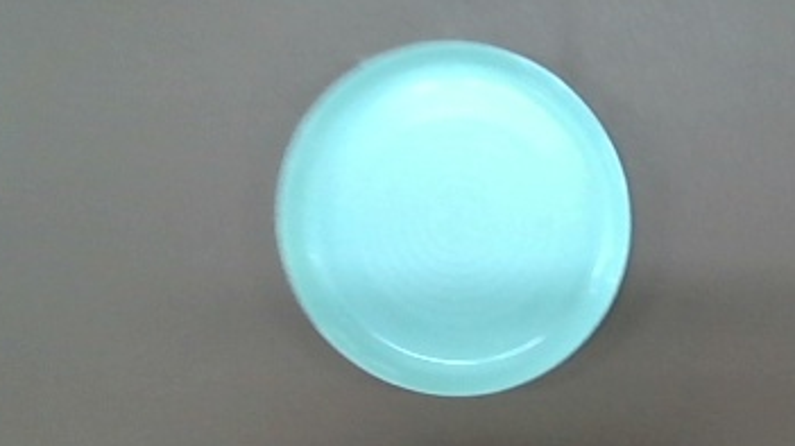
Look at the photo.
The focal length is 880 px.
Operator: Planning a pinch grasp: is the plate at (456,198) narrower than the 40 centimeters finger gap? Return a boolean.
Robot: true
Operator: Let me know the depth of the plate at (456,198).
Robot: 46.9 centimeters
